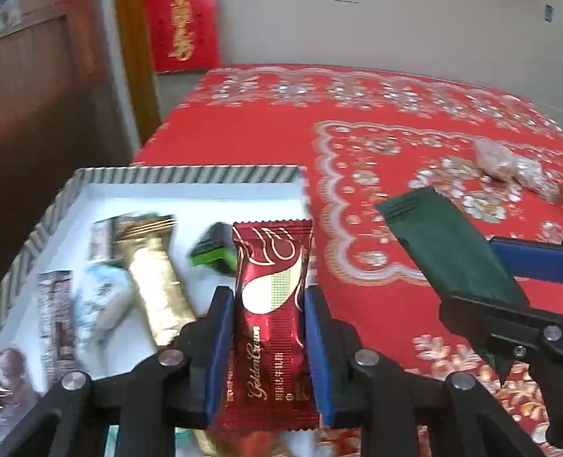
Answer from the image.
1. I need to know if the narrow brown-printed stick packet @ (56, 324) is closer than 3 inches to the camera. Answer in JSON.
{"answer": false}
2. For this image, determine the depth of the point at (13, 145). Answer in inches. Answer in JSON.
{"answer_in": 13.6}
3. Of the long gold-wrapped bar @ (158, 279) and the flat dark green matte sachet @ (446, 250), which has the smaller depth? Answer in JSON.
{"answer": "flat dark green matte sachet"}
